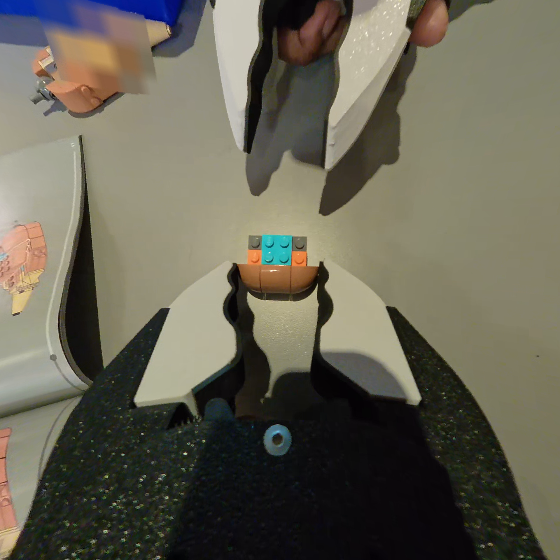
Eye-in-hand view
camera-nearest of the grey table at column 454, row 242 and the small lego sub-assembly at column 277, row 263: the small lego sub-assembly
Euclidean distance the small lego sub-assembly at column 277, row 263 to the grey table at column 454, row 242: 4.4 in
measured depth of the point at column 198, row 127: 6.8 in
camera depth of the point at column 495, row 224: 5.7 in
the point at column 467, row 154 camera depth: 6.1 in
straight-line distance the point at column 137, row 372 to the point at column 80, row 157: 7.2 in
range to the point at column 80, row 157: 6.6 in
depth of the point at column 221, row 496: 1.7 in
